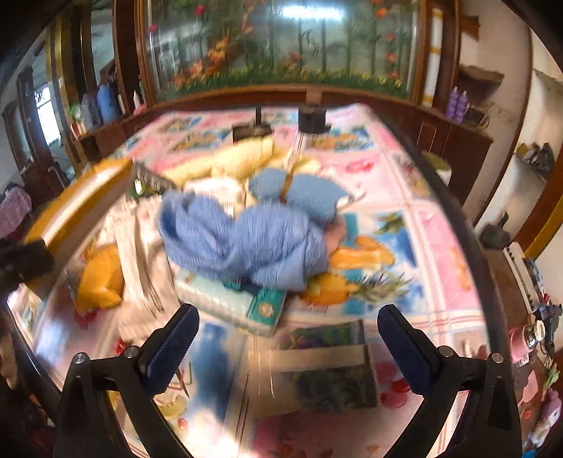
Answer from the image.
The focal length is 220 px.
Prompt: Does the flat printed pack located at (327,366) or the rolled blue cloth located at (299,190) sit farther from the camera?
Response: rolled blue cloth

Prompt: Is the blue towel located at (246,240) in front of the yellow towel located at (225,164), as seen from the camera? (Y/N)
Response: Y

Prompt: depth of pixel (163,148) relative to the green tissue pack located at (232,303), how much more
(Unit: cm) Digits only.
Response: 27.4

Prompt: I want to know how far pixel (217,381) is from the camera. (Unit: cm) Digits only.
Response: 12.8

Prompt: What depth does the camera see pixel (201,291) at (cm)? Digits only.
Response: 14.4

